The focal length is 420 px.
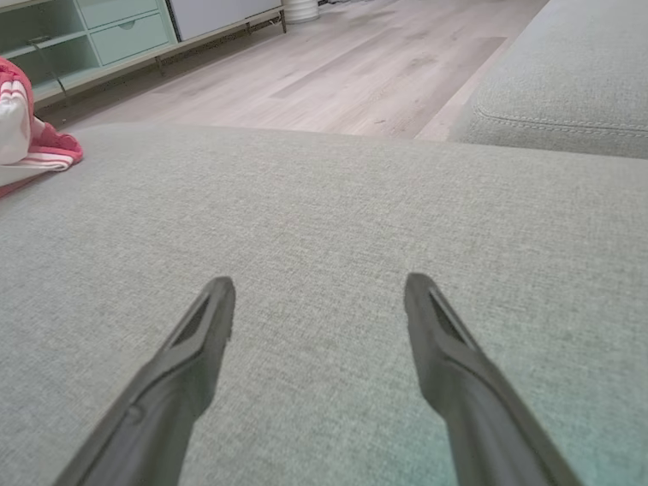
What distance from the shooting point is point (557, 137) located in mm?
395

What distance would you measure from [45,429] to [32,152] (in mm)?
303

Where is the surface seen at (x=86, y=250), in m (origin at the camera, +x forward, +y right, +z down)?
(0.227, -0.130, 0.004)

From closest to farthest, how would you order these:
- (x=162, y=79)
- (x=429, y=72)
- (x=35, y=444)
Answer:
1. (x=35, y=444)
2. (x=429, y=72)
3. (x=162, y=79)

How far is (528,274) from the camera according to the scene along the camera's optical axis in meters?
0.163

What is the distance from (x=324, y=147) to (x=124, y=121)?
5.671ft

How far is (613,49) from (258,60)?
2114 mm

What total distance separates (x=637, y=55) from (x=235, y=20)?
96.13 inches

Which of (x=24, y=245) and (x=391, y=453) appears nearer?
(x=391, y=453)

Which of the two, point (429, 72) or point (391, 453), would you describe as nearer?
point (391, 453)

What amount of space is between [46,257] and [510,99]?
43.1 cm

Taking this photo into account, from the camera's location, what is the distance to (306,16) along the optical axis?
3049 mm

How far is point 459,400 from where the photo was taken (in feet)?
0.246

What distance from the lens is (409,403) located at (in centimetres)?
12.4

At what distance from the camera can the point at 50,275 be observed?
0.213 meters

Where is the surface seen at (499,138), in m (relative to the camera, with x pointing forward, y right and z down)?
(0.426, 0.174, -0.104)

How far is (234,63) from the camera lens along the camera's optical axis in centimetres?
231.8

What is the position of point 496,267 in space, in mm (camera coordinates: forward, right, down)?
(168, 68, 10)

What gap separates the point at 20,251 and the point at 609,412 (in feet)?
0.952

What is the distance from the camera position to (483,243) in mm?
182

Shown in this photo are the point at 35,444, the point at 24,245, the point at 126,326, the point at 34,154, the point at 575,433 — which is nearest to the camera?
the point at 575,433

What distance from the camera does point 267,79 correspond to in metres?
1.949

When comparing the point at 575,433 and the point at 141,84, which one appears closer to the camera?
the point at 575,433
